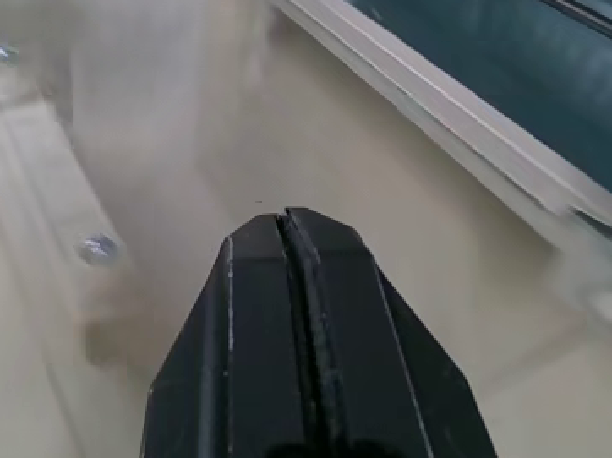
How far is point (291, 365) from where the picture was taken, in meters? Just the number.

0.064

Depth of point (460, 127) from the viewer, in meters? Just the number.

0.225

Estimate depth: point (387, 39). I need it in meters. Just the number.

0.247

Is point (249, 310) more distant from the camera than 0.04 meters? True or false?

true

